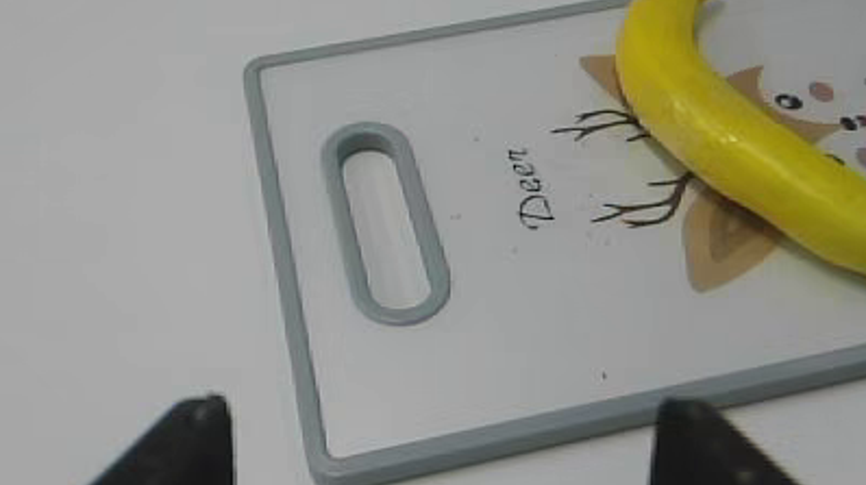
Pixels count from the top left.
Operator: From the viewpoint of someone looking back toward the camera, is the banana on their left or right?
Robot: Left.
Operator: If arms enter from the left and right edges of the photo and the nearer arm always does the grasp, should the right arm take the banana?
Robot: Yes.
